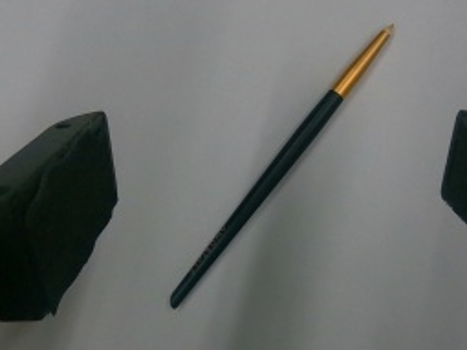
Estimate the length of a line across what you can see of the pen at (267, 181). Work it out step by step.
Actual size ≈ 15.4 cm
Edges: (171, 305), (391, 24)
Apparent size = √((391 − 171)² + (305 − 24)²) = 357 px
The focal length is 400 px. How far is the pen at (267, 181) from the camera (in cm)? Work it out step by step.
Depth = focal length × actual size ÷ apparent size = 400 × 15.4 ÷ 357 = 17.3 cm
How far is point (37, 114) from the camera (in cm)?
17.7
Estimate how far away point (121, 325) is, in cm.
16.5
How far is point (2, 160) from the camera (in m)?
0.174
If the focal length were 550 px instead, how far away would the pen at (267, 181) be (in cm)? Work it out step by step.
Depth = focal length × actual size ÷ apparent size = 550 × 15.4 ÷ 357 = 23.7 cm
